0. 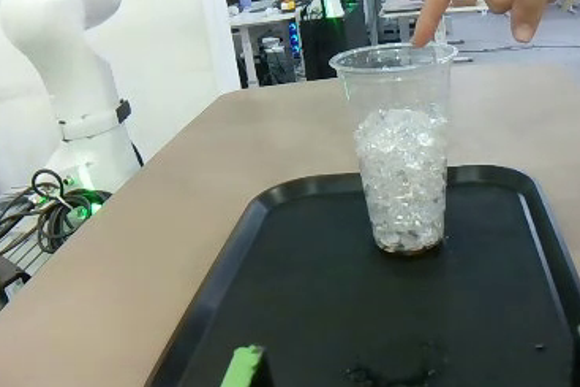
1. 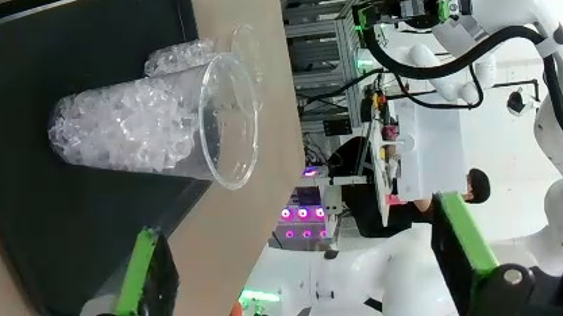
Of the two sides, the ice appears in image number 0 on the right.
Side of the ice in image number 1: left.
